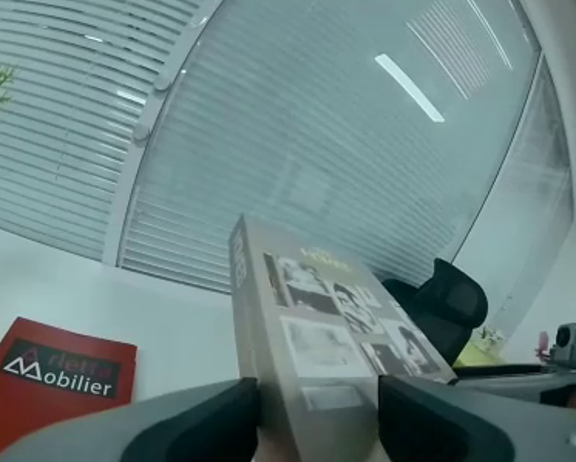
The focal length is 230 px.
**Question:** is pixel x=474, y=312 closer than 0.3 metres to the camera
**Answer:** no

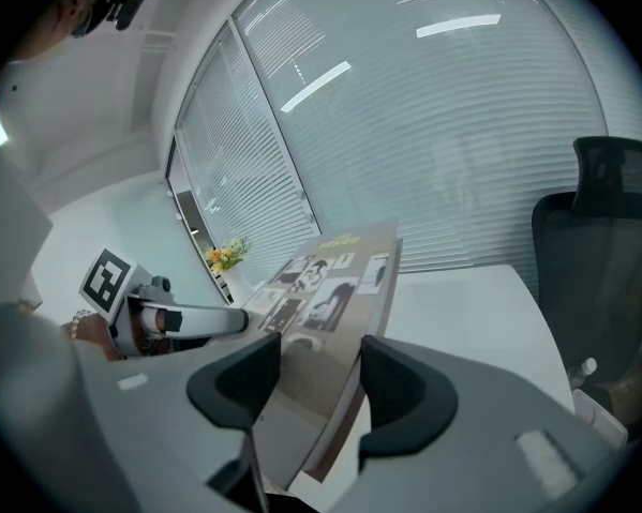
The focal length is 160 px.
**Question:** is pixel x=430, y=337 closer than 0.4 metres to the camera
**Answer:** yes

